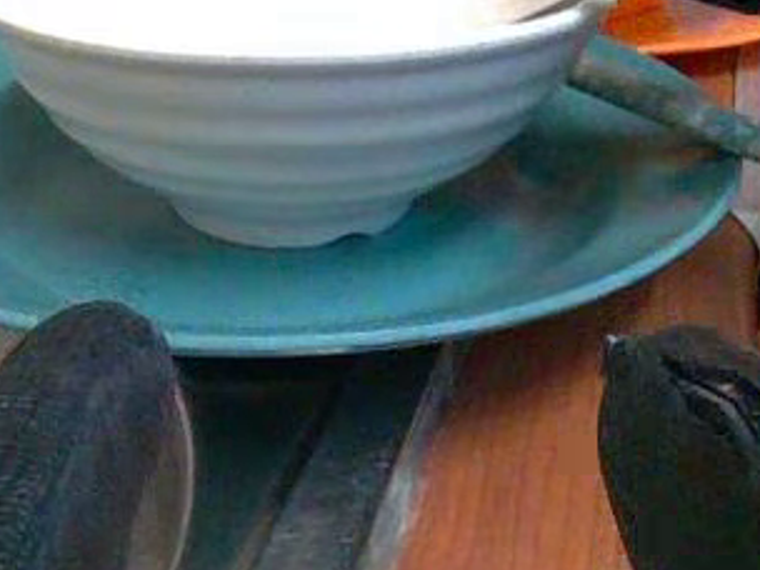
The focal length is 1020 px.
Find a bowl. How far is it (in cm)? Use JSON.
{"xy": [291, 68], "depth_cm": 18.4}
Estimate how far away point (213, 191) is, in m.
0.219
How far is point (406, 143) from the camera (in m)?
0.210
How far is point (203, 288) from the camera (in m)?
0.233
